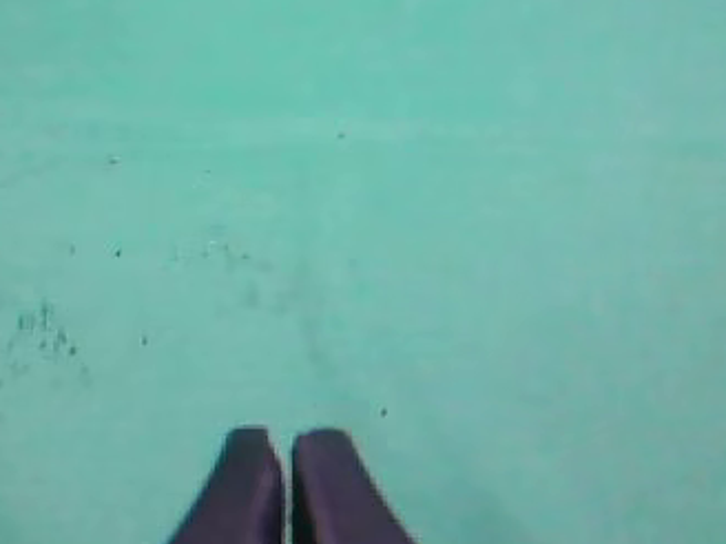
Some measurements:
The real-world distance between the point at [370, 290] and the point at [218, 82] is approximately 5.4 inches.
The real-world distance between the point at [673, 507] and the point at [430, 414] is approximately 2.5 inches.
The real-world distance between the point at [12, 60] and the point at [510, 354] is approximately 10.3 inches.
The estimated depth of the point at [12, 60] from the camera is 17.6 inches.
